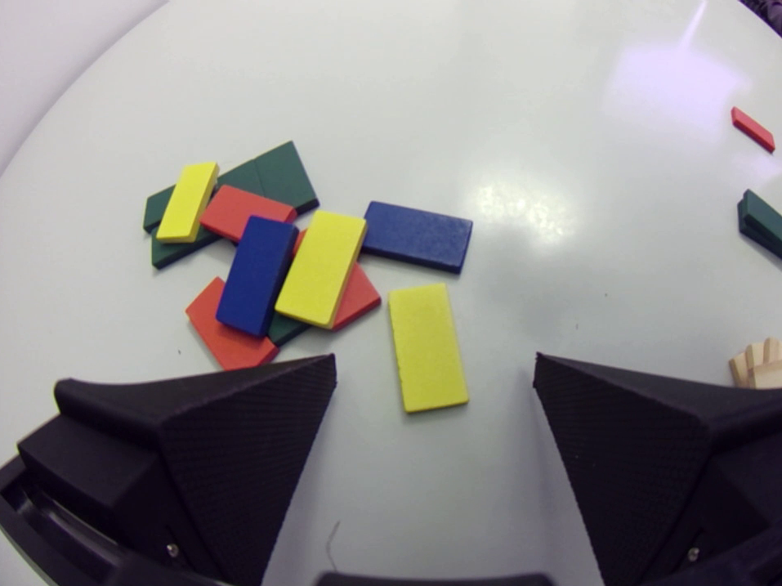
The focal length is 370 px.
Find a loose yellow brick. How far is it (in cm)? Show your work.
Position in the image: (426, 348)
Opposite edges: (417, 286), (437, 408)
Span in pixels = sqrt((437 - 417)^2 + (408 - 286)^2) = 124 px
Real span: about 4.2 cm
Distance from the camera = focal length * real span / span in pixels = 370 * 4.2 / 124 = 12.5 cm
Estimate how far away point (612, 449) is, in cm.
6.6
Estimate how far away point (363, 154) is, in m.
0.165
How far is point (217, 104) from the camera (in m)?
0.190
